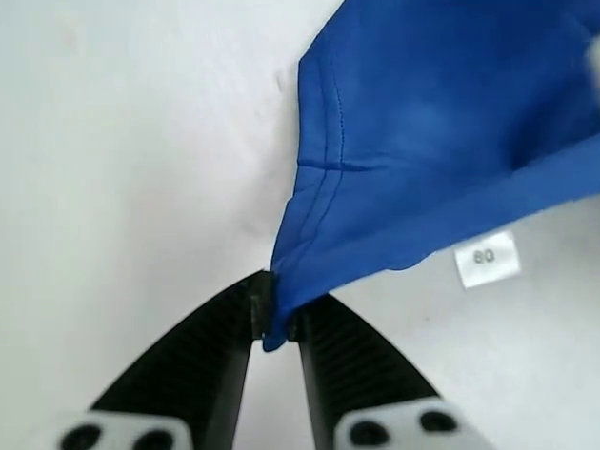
What's the depth to the blue shirt @ 423,129?
1) 197 millimeters 2) 129 millimeters 3) 84 millimeters 4) 55 millimeters
1)

Along the viewing direction, how far away is the small white size tag @ 487,258?
1) 317 millimeters 2) 198 millimeters
2)

Estimate the camera's range to point 387,361.
1) 96 millimeters 2) 200 millimeters 3) 46 millimeters
1)

